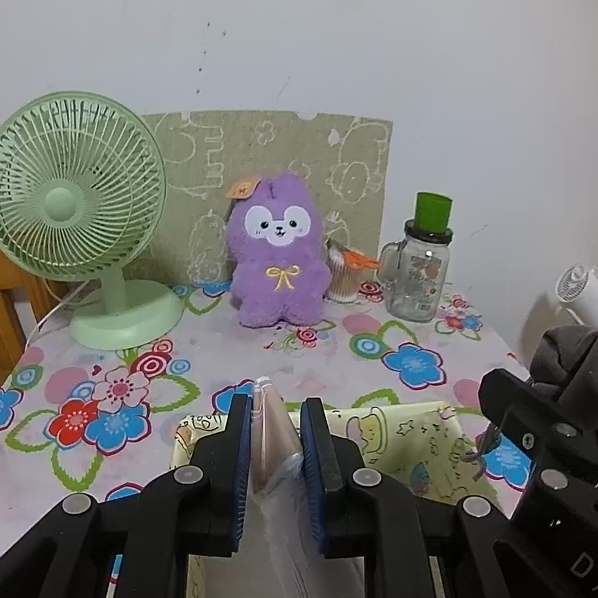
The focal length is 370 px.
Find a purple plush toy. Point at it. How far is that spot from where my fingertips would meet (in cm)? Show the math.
Where the fingertips would meet: at (272, 407), depth ≈ 13.1 cm
Purple plush toy: at (273, 230), depth ≈ 48.3 cm
Forward = object depth − fingertip depth = 48.3 − 13.1 = 35.2 cm
Right of the fingertips ≈ 0.2 cm
Down from the fingertips ≈ -14.4 cm
Distance = √(forward² + right² + down²) = √(35.2² + 0.2² + (-14.4)²) = 38.0 cm
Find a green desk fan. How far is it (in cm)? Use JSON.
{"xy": [73, 187], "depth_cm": 29.9}
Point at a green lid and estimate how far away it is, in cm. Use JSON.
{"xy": [431, 217], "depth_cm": 45.0}
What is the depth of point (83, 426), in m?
0.34
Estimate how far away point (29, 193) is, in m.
0.29
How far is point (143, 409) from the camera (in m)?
0.36
